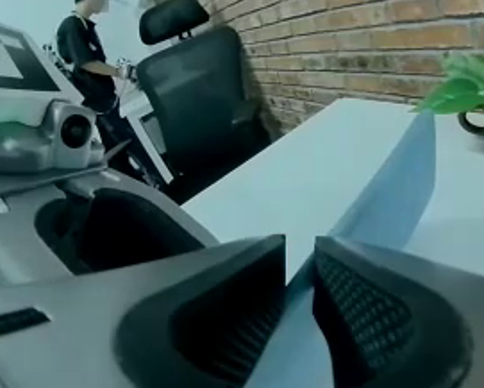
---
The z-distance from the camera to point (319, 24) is 61 cm.
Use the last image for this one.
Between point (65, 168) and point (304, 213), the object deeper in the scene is point (304, 213).
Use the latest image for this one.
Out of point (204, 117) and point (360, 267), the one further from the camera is point (204, 117).
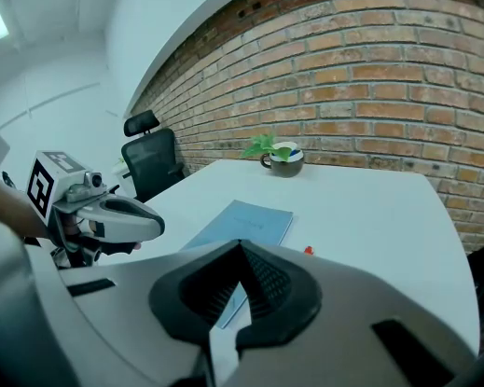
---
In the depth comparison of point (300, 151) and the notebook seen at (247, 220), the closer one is the notebook seen at (247, 220).
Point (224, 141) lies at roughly 77 cm from the camera.
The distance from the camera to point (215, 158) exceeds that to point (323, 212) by 66 cm.
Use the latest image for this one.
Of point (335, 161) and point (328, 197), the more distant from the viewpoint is point (335, 161).
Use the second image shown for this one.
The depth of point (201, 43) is 47 cm.
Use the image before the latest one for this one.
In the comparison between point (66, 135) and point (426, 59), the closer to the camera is point (66, 135).
